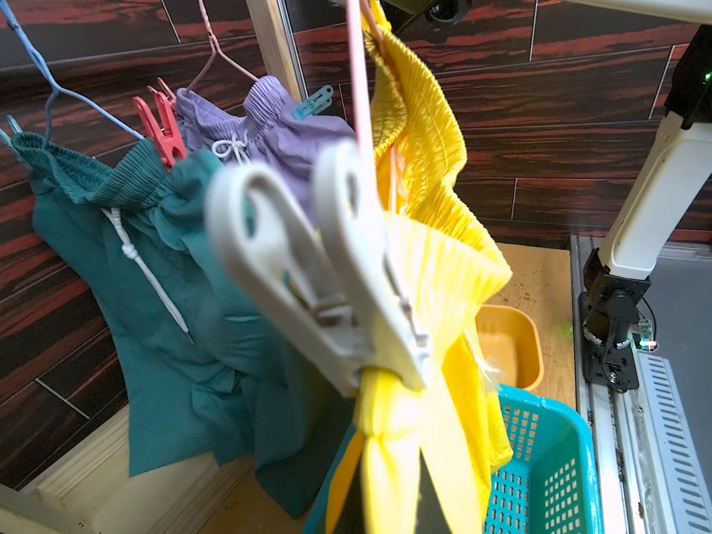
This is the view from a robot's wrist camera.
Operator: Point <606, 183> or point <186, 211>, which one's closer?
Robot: Point <186, 211>.
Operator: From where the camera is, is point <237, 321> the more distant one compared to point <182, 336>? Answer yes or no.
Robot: No.
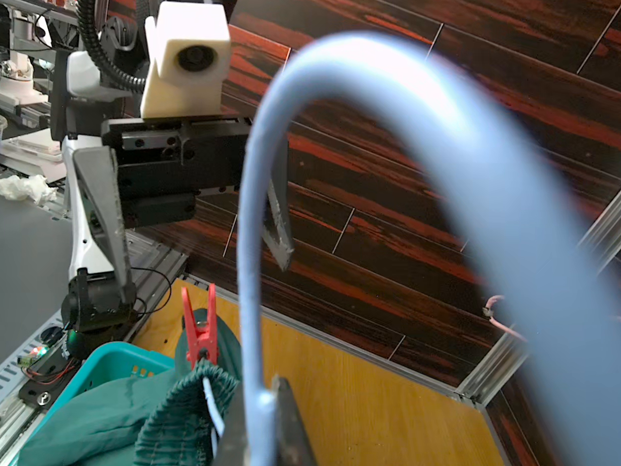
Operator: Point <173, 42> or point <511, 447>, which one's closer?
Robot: Point <173, 42>.
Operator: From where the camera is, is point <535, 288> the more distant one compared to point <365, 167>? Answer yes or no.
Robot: No.
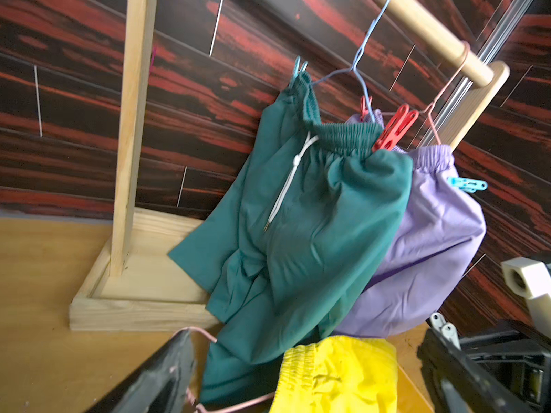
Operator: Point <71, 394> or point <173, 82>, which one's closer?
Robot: Point <71, 394>.
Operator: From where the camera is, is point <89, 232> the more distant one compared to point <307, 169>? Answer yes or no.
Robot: Yes.
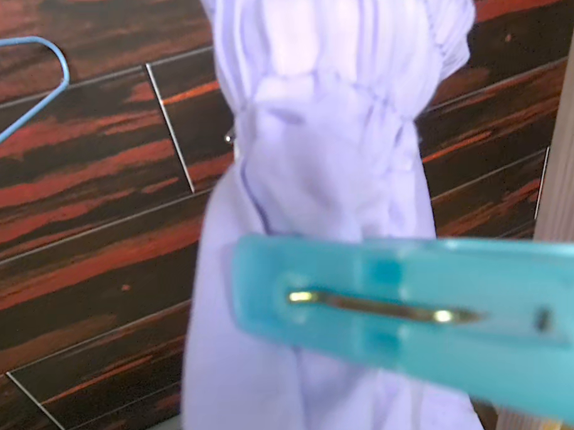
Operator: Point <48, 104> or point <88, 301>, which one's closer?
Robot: Point <48, 104>.
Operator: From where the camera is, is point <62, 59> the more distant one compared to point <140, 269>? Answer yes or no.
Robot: No.
